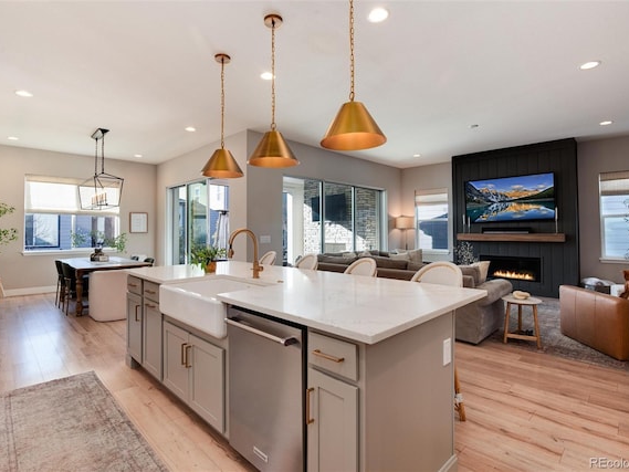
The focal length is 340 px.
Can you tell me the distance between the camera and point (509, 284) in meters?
4.24

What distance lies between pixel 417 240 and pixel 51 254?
839cm

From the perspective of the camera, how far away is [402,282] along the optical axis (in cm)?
237

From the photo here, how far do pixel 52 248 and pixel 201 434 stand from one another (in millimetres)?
6801

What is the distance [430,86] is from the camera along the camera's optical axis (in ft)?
12.8

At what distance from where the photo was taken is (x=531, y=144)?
22.0ft

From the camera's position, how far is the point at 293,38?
285 centimetres

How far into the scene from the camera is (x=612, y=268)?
20.5 ft

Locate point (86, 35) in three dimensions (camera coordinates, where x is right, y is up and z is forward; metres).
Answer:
(-1.90, 1.66, 2.76)

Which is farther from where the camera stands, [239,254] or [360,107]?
[239,254]

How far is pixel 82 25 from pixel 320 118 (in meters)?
2.96

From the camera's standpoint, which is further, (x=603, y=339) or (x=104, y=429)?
(x=603, y=339)

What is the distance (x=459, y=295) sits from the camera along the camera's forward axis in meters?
1.86

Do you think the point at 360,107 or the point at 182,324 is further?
the point at 182,324

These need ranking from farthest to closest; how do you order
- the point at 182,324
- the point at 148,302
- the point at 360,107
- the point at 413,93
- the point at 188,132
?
the point at 188,132, the point at 413,93, the point at 148,302, the point at 182,324, the point at 360,107

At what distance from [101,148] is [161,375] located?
19.2ft

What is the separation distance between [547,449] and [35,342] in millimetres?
4829

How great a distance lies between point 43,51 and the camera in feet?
9.81

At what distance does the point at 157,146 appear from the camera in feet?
21.2

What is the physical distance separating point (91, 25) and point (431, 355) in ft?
11.1

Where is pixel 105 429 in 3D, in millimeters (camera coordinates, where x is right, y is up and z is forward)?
(-1346, -1244, 2139)

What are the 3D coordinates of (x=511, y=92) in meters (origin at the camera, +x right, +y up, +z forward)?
(2.36, 1.73, 4.11)

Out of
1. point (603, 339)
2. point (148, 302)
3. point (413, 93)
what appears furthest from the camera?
point (413, 93)
